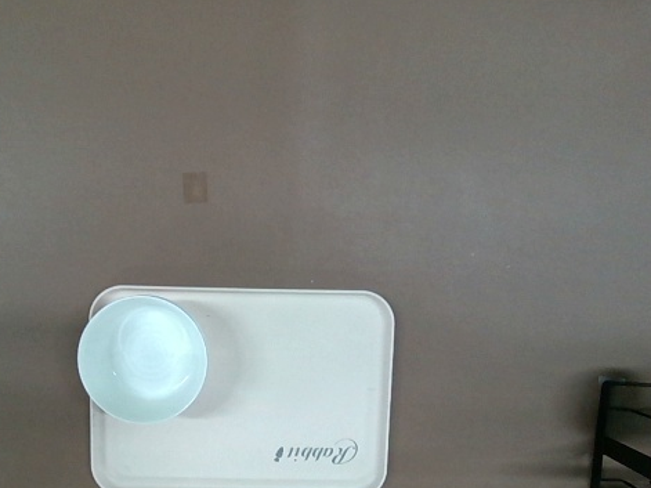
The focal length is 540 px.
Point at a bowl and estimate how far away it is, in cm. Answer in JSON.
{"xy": [141, 346], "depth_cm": 53.2}
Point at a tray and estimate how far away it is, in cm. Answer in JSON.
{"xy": [286, 422], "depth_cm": 55.6}
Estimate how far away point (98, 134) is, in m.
0.53
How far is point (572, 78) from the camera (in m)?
0.52
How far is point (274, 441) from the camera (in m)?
0.56
